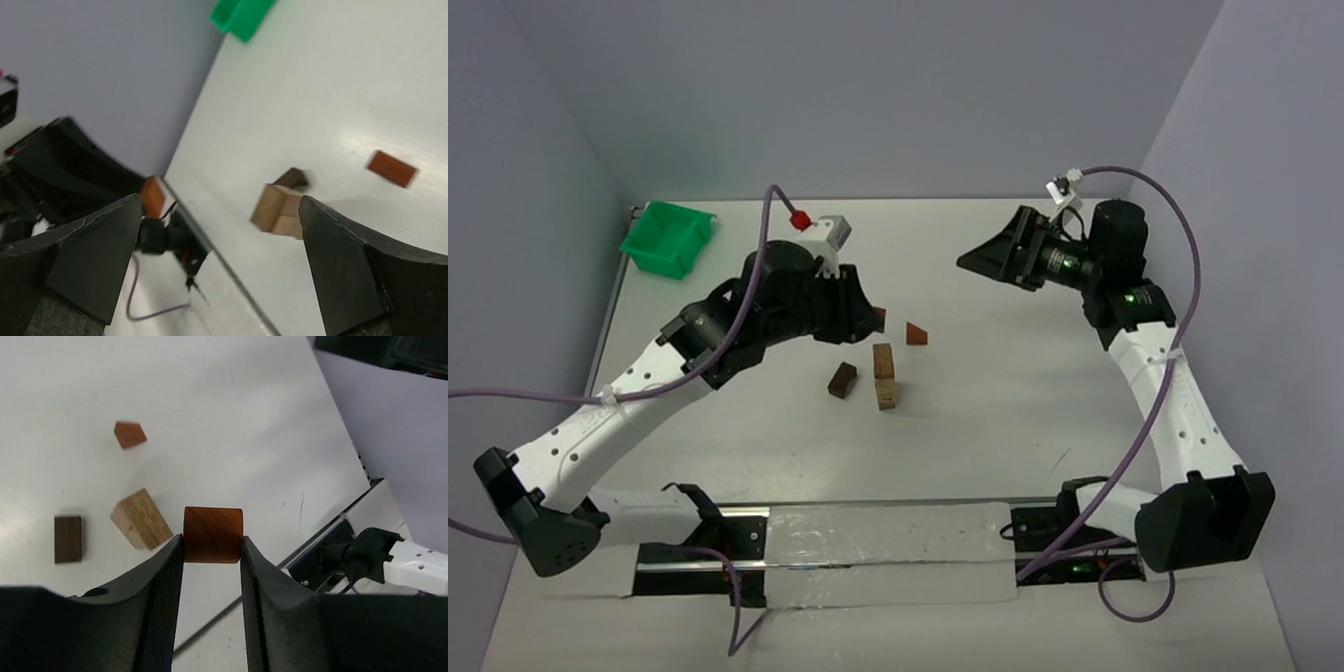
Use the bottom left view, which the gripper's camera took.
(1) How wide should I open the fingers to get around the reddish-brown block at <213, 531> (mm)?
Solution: 30 millimetres
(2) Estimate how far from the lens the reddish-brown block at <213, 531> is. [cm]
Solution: 13.8 centimetres
